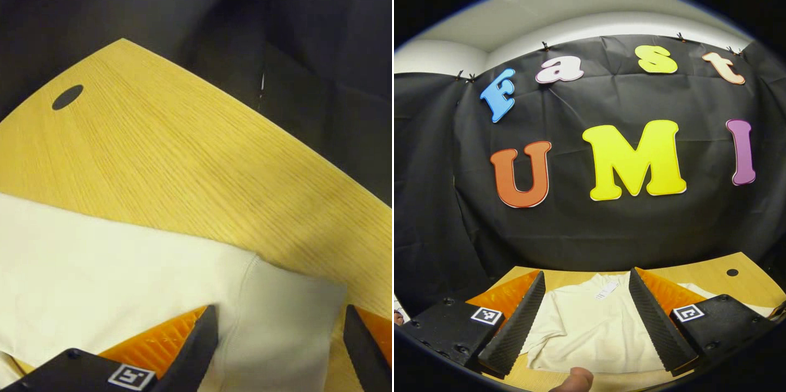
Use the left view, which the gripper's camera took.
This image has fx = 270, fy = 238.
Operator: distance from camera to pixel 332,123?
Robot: About 58.8 centimeters from the camera.
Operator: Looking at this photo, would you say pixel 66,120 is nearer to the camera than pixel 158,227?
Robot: no
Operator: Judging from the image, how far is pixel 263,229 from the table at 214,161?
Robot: Roughly 7.6 centimeters in a straight line.
